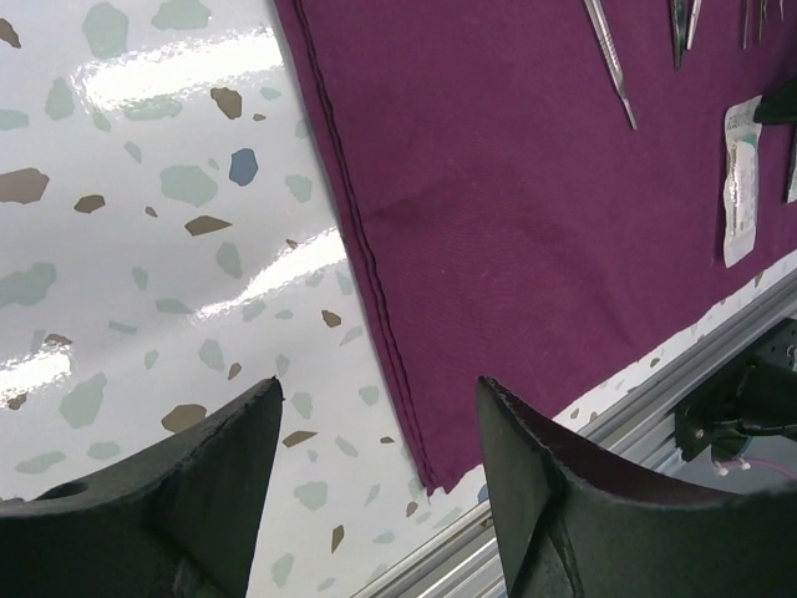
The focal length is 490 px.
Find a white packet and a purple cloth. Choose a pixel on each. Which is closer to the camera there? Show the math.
White packet: pixel (740, 196), depth: about 40.4 cm
Purple cloth: pixel (532, 242), depth: about 29.9 cm
Comparison: 29.9 < 40.4
Answer: purple cloth
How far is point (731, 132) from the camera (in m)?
0.378
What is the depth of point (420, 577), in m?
0.333
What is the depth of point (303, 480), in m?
0.265
